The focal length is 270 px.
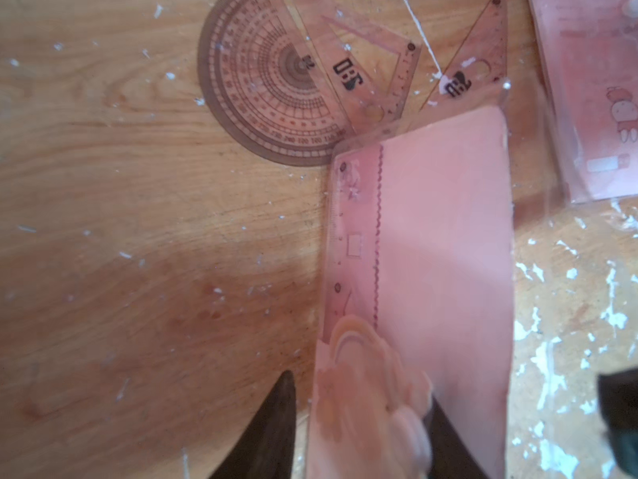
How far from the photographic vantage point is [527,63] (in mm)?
146

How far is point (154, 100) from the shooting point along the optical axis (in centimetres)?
13.4

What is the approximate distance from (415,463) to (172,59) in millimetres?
177

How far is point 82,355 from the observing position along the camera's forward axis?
0.12 m

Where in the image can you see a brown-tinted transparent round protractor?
(262, 91)

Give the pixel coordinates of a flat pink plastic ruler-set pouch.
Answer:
(444, 248)

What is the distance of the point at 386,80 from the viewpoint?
5.52 inches

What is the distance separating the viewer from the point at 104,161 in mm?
131

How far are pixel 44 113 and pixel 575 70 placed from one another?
0.28 m

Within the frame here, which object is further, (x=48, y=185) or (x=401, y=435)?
(x=48, y=185)

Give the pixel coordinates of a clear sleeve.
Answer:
[606,104]

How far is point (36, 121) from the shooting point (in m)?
0.13

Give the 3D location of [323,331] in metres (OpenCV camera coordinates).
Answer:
(0.003, 0.039, 0.125)

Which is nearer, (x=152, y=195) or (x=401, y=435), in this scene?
(x=401, y=435)

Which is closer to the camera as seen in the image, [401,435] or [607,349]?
[401,435]

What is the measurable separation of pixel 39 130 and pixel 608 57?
305 mm

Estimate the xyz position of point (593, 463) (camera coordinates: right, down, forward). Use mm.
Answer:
(146, 111, 130)

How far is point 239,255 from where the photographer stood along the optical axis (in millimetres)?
130

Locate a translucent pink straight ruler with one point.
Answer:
[353, 240]

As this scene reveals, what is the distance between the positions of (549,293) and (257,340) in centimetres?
15.5

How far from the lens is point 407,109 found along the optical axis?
5.49 inches
